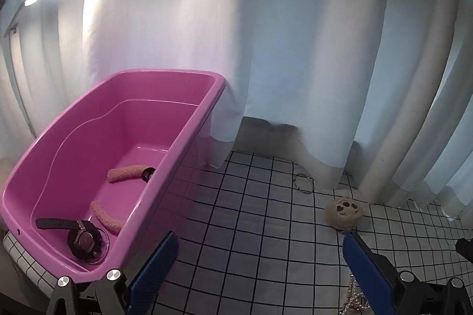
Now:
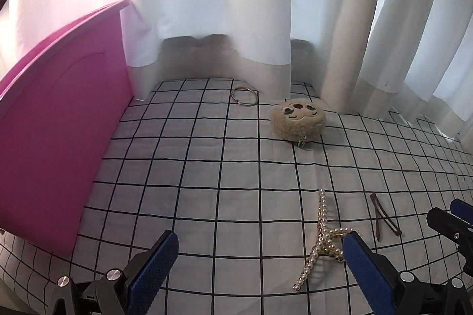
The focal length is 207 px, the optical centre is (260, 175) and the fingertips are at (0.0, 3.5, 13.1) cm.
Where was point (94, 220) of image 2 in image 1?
[183, 272]
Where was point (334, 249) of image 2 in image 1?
[358, 305]
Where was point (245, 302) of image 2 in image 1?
out of view
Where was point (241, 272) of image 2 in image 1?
out of view
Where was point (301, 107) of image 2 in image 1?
[348, 205]
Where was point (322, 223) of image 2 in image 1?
[353, 288]
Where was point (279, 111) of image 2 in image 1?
[333, 207]
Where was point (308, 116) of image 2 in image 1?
[352, 214]
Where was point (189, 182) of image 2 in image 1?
[267, 253]
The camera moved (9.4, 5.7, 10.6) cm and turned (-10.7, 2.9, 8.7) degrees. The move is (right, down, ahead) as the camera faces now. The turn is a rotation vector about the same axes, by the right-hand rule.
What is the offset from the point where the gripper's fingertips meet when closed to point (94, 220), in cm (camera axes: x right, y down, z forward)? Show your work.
Same point in image 1: (183, 272)
Lens distortion: too large to triangulate
Estimated depth ≈ 19.1 cm
Right of the camera ≈ -20.8 cm
Down from the camera ≈ 5.7 cm
Offset = (right, down, depth) - fingertips = (-20.8, 5.7, 19.1) - (0.0, 3.5, 13.1) = (-20.8, 2.2, 6.0) cm
If I closed now, would that point be between the fingertips? no
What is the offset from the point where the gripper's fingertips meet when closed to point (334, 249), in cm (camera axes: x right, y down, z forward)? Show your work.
Same point in image 1: (358, 305)
Lens distortion: too large to triangulate
Estimated depth ≈ 18.7 cm
Right of the camera ≈ 7.3 cm
Down from the camera ≈ 7.4 cm
Offset = (right, down, depth) - fingertips = (7.3, 7.4, 18.7) - (0.0, 3.5, 13.1) = (7.3, 3.9, 5.6) cm
If I closed now, would that point be between the fingertips? no
